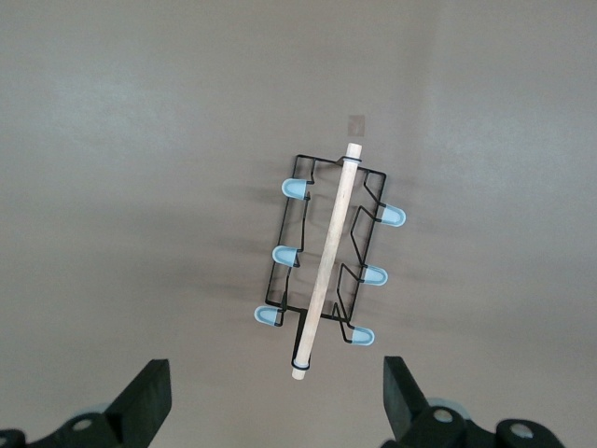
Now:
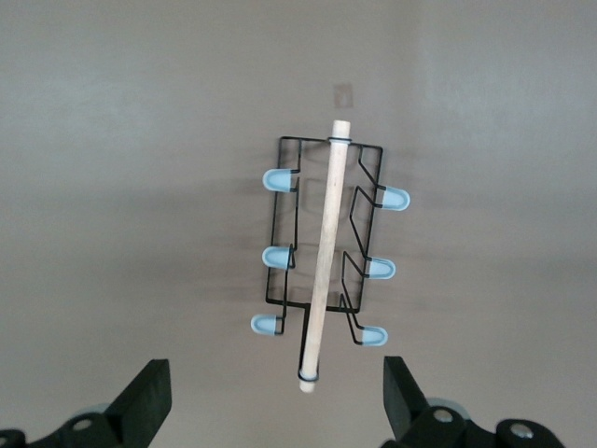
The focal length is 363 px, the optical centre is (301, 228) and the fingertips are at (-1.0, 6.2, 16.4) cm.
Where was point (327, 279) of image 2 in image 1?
[327, 279]
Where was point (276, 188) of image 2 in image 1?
[292, 195]
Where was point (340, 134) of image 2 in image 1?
[352, 155]
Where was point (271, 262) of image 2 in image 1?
[280, 259]
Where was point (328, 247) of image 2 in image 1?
[332, 250]
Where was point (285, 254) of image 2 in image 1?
[293, 254]
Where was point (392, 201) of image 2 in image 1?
[390, 217]
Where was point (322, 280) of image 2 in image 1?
[323, 278]
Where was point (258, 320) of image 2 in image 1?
[261, 310]
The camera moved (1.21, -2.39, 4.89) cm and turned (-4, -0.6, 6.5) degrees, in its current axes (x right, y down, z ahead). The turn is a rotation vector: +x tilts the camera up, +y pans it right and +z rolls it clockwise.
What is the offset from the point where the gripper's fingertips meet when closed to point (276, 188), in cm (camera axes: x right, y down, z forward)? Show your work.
In image 1: (292, 195)
Lens distortion: small
Without the rotation = (292, 195) rotated by (4, 0.6, -6.5) degrees = (291, 170)
Parallax in y = 170 - 188 = -18 px
Pixels from centre = 170 - 228 = -58 px
Depth = (focal length * move down - pixels from centre * move ahead) / parallax = (363 * (-2.39) - (-58) * 4.89) / (-18) = (-867.57 - (-283.62)) / (-18) = -583.95 / (-18) = 32.4 cm
Right of the camera = (x - centre x) * depth / focal length = (276 - 301) * 32.4 / 363 = -2.2 cm
Down from the camera = (y - centre y) * depth / focal length = (188 - 228) * 32.4 / 363 = -3.6 cm
Offset = (right, down, depth) - fingertips = (-2.2, -3.6, 32.4) - (-1.0, 6.2, 16.4) = (-1.2, -9.8, 16.0) cm
Is that point where the fingertips would close? no
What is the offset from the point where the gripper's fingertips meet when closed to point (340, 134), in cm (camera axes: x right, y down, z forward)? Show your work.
In image 1: (352, 155)
Lens distortion: small
Without the rotation = (352, 155) rotated by (4, 0.6, -6.5) degrees = (347, 122)
Parallax in y = 122 - 134 = -12 px
Pixels from centre = 122 - 228 = -106 px
Depth = (focal length * move down - pixels from centre * move ahead) / parallax = (363 * (-2.39) - (-106) * 4.89) / (-12) = (-867.57 - (-518.34)) / (-12) = -349.23 / (-12) = 29.1 cm
Right of the camera = (x - centre x) * depth / focal length = (340 - 301) * 29.1 / 363 = 3.1 cm
Down from the camera = (y - centre y) * depth / focal length = (134 - 228) * 29.1 / 363 = -7.5 cm
Offset = (right, down, depth) - fingertips = (3.1, -7.5, 29.1) - (-1.0, 6.2, 16.4) = (4.1, -13.7, 12.7) cm
Is that point where the fingertips would close? no
